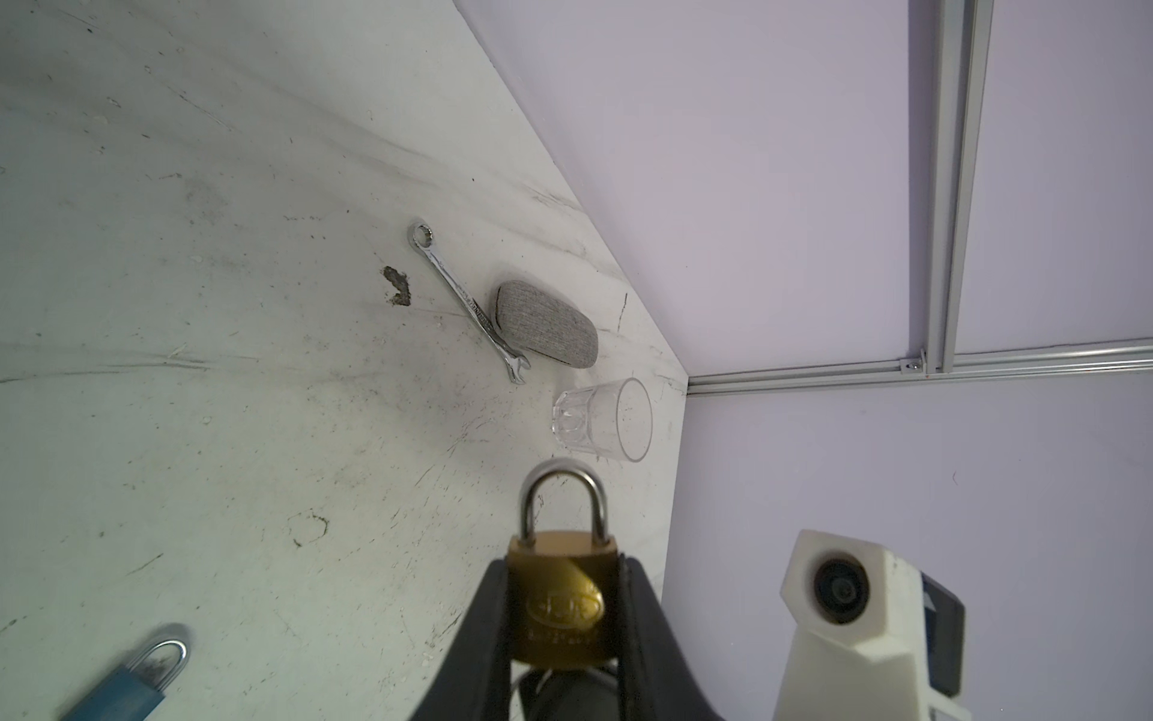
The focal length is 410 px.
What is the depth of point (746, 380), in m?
0.79
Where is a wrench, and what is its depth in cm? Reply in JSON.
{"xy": [418, 231], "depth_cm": 34.0}
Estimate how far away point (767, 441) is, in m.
0.73
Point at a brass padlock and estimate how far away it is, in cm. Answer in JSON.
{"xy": [562, 564], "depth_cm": 8.8}
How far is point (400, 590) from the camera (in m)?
0.30
